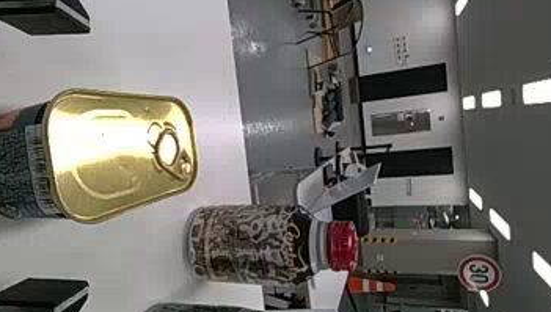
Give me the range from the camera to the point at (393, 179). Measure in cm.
862.7
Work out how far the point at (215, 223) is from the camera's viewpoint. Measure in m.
0.273
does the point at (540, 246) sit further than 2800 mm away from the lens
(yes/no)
yes
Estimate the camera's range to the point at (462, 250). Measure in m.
6.717
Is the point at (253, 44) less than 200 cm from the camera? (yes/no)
no
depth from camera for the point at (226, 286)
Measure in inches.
13.3
